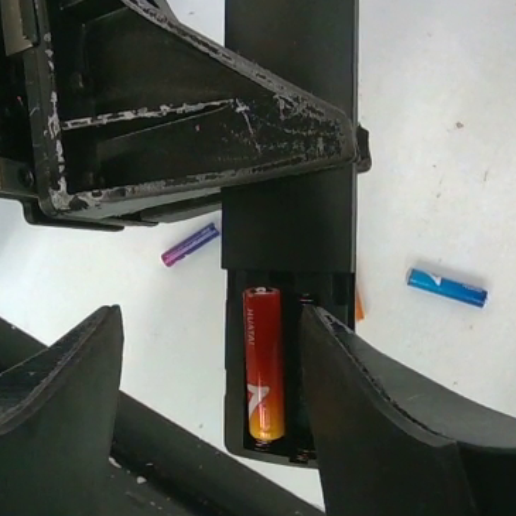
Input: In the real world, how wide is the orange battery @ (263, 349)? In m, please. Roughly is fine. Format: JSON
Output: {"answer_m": 0.01}
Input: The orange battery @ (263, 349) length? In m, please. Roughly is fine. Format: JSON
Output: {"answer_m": 0.04}
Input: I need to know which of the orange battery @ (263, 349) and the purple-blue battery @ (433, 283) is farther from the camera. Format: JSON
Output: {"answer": "purple-blue battery"}
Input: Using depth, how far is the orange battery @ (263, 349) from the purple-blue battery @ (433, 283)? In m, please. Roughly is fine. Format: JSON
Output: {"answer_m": 0.20}
